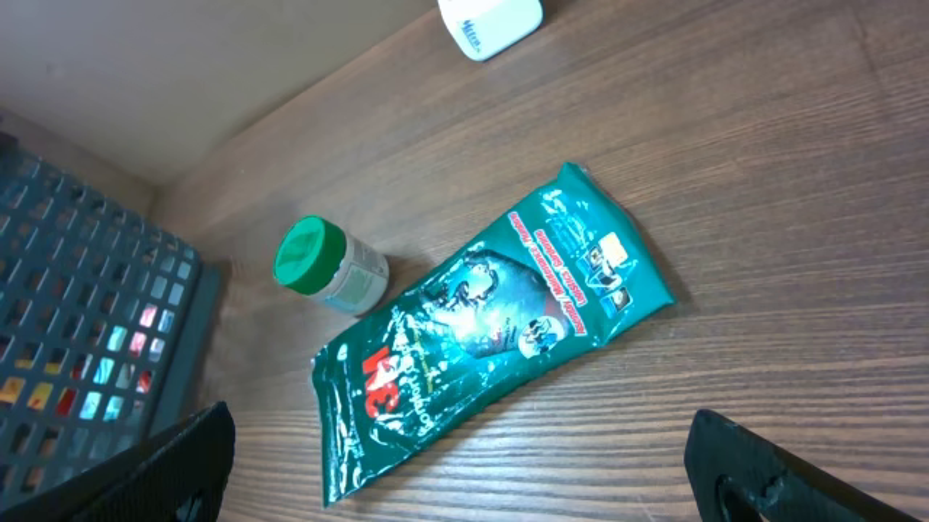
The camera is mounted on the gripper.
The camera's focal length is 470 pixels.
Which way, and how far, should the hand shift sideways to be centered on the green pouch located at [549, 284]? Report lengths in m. 0.060 m to the right.
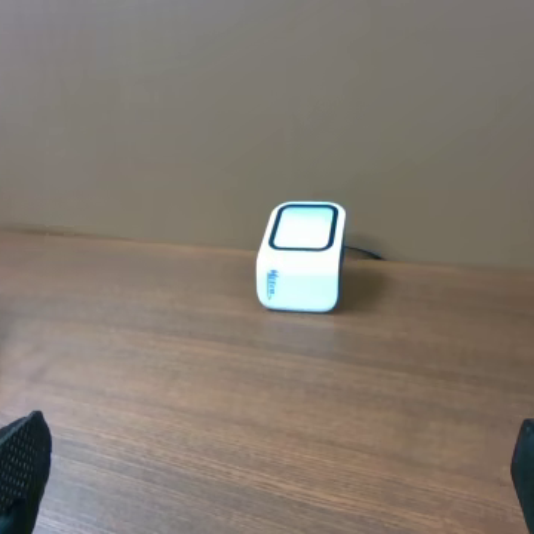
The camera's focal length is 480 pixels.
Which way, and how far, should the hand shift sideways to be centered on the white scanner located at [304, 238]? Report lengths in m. 0.023 m to the right.
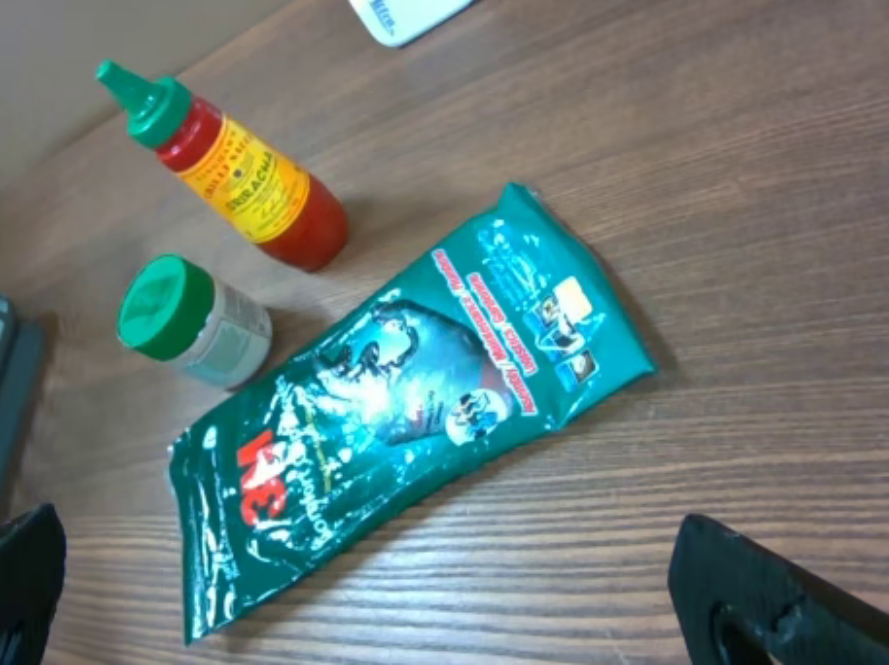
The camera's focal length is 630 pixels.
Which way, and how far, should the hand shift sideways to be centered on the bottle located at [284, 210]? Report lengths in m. 0.053 m to the left.
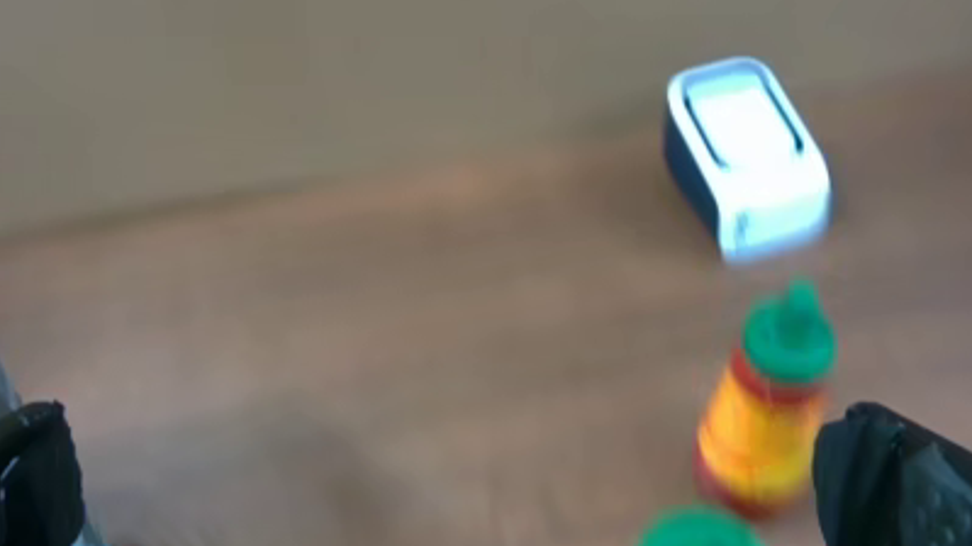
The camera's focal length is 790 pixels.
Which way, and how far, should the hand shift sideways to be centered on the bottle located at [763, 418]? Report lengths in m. 0.147 m to the right.
